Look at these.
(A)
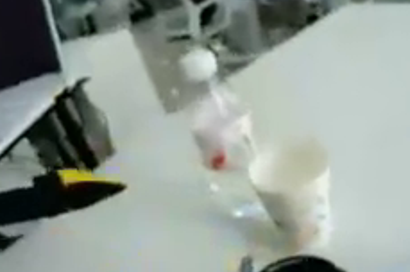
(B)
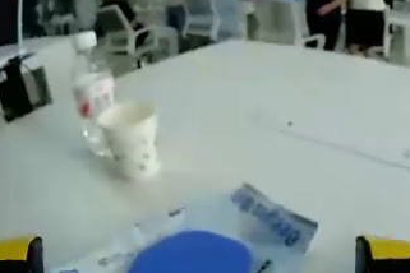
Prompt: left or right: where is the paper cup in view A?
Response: right

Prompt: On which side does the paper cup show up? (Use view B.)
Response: left

